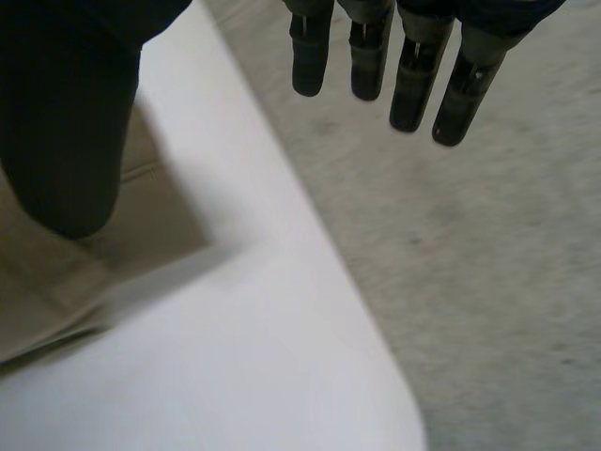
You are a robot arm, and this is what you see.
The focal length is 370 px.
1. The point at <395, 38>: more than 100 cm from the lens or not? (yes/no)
No.
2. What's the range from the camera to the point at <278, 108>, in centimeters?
53.3 cm.
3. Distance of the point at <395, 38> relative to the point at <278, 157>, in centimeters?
21.6 cm.
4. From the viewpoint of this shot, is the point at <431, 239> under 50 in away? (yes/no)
Yes.
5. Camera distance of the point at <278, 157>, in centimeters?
51.0 cm.
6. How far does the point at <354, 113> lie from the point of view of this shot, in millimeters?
506 mm.
